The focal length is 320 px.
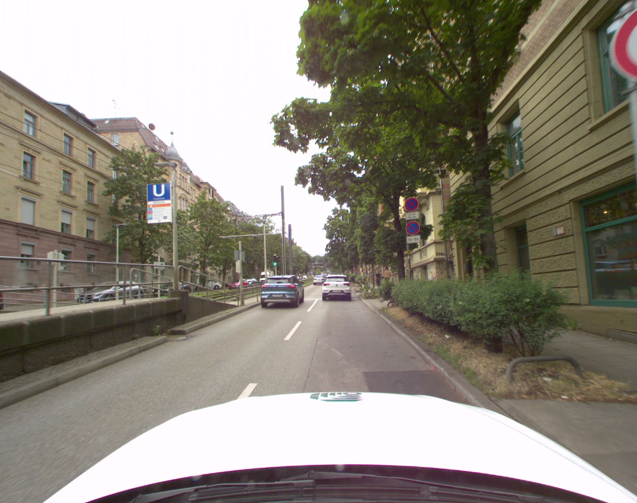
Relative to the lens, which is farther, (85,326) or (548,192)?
(548,192)

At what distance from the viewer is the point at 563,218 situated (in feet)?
23.3

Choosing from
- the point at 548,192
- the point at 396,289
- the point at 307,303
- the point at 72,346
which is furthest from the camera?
the point at 307,303

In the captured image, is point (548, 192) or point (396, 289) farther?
point (396, 289)

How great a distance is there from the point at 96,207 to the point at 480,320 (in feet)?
122

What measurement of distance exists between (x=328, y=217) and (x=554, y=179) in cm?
3743

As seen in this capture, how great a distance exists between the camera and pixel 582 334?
608cm

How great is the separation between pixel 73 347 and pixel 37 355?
2.16ft

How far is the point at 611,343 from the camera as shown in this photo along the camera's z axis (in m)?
5.31

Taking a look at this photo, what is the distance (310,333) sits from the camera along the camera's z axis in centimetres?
807

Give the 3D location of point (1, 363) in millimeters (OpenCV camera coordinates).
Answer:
(-4168, 1462, 4268)

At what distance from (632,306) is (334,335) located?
594 cm

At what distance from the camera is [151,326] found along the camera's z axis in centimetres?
768

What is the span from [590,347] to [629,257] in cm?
193

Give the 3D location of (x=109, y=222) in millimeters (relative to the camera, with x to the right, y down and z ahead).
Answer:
(-21474, -2894, 33906)

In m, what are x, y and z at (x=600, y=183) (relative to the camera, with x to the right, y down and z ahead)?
(5.55, -1.30, 6.05)

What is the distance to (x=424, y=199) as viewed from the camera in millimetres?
17664

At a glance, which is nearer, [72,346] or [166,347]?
[72,346]

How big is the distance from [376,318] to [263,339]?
4.70 metres

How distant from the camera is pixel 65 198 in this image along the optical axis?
1135 inches

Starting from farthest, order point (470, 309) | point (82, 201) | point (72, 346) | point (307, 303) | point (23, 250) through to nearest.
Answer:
point (82, 201), point (23, 250), point (307, 303), point (72, 346), point (470, 309)

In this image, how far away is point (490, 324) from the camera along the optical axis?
389cm

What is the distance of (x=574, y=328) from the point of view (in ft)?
21.7
